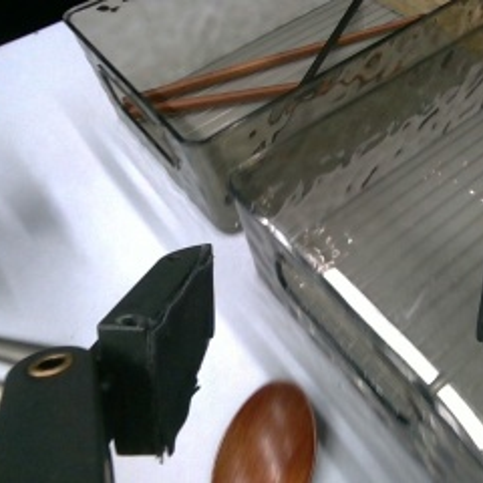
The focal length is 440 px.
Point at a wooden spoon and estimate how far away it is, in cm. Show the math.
Position in the image: (266, 451)
Opposite edges: (228, 432), (314, 432)
Size in the image = 314 - 228 = 86 px
True size: about 3.8 cm
Depth = focal length * true size / size in the image = 440 * 3.8 / 86 = 19.4 cm
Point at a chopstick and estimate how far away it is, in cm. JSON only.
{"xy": [192, 85], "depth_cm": 32.7}
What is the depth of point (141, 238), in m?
0.267
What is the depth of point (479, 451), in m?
0.123
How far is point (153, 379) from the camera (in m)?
0.066
